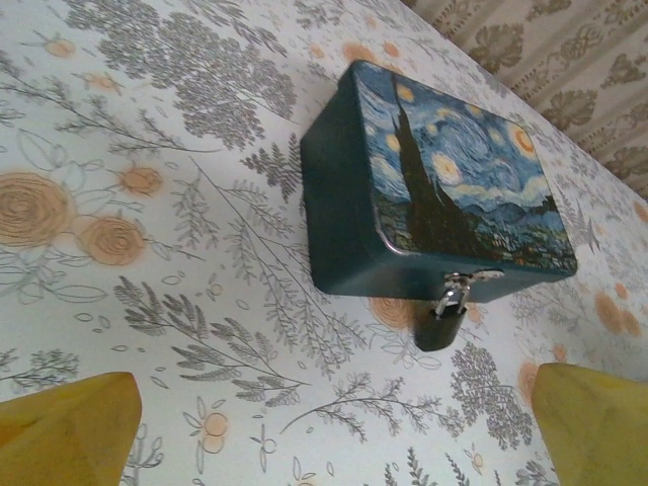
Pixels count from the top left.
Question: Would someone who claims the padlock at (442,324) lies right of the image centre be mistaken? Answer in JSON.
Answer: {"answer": "no"}

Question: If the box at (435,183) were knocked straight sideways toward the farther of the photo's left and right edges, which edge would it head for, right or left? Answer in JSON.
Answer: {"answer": "left"}

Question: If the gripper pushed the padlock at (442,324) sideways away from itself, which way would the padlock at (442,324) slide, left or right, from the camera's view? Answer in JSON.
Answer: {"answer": "right"}

